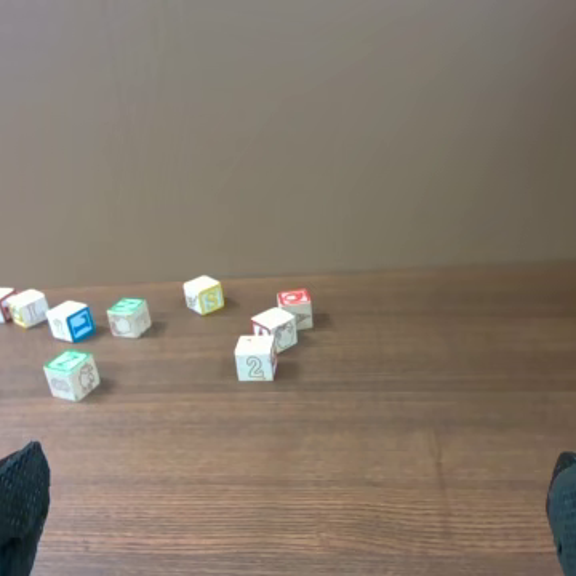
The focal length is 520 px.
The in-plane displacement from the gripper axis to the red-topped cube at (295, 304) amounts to 0.7 cm left and 15.1 cm down.
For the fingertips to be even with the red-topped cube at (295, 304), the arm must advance 37.4 cm.
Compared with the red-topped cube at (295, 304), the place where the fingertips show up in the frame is lower.
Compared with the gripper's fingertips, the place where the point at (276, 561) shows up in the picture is lower.
